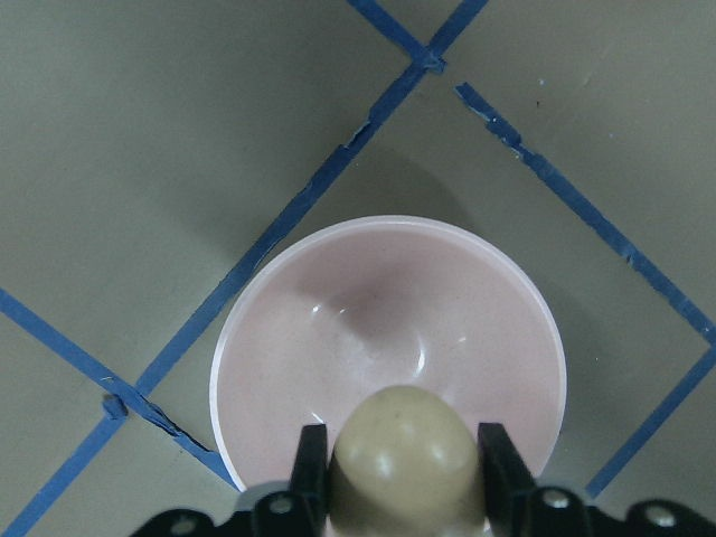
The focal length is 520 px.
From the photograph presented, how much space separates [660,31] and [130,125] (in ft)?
0.935

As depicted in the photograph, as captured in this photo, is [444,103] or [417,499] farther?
[444,103]

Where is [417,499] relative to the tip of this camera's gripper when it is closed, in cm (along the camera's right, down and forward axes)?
(0.2, 0.1, -2.8)

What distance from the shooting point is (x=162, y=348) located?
273mm

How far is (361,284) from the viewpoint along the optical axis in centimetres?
26.4

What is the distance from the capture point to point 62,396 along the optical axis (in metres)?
0.270

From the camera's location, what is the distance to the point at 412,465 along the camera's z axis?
0.135 m

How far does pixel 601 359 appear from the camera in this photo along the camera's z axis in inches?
11.69

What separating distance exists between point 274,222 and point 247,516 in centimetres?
18.0

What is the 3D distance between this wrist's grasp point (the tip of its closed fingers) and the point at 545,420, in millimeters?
105

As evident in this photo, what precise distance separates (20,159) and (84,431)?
143 mm

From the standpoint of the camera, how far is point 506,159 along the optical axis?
279 millimetres

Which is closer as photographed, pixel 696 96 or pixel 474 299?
pixel 474 299

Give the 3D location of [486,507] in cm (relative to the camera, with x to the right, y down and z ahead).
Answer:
(3.5, 6.8, 14.6)

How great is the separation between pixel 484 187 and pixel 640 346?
131 millimetres

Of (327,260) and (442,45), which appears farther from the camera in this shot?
(442,45)

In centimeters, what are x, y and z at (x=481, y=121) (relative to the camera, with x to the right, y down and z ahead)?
(6.3, -7.8, 27.6)

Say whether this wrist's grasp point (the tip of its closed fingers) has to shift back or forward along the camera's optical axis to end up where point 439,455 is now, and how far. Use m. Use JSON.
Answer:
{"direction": "back", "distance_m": 0.023}

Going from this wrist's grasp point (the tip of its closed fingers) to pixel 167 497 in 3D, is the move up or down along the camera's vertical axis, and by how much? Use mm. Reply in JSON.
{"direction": "down", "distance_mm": 67}

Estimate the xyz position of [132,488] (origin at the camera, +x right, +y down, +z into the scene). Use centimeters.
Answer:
(-12.5, 12.0, 27.9)

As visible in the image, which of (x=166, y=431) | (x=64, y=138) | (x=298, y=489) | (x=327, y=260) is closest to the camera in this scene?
(x=298, y=489)

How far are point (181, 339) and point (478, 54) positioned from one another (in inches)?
8.53

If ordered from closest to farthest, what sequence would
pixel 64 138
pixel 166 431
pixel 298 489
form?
pixel 298 489
pixel 64 138
pixel 166 431

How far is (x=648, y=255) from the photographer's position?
0.961 feet

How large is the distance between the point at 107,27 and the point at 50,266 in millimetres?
123

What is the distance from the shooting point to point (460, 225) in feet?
0.921

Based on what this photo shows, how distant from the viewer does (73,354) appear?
0.881ft
